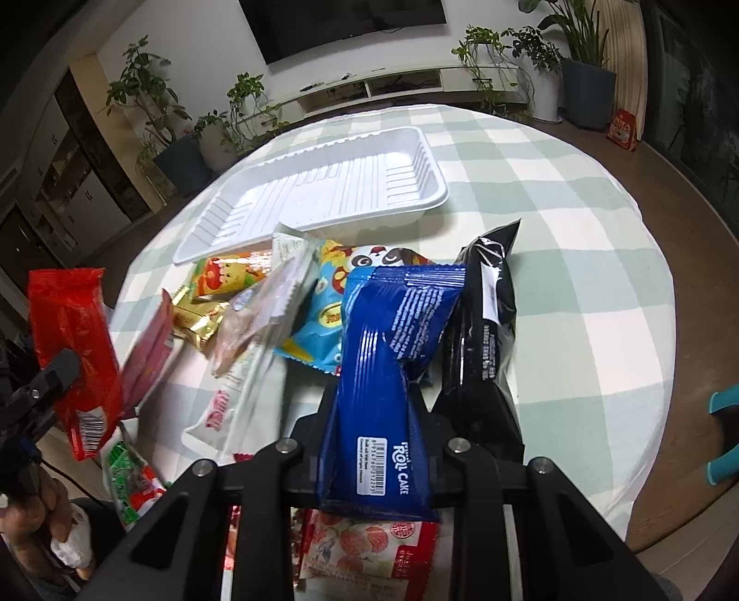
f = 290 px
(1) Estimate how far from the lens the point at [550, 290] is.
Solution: 154 millimeters
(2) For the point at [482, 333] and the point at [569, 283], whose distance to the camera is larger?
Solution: the point at [569, 283]
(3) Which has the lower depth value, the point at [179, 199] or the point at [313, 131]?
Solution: the point at [313, 131]
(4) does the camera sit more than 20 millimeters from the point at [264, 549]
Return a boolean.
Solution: true
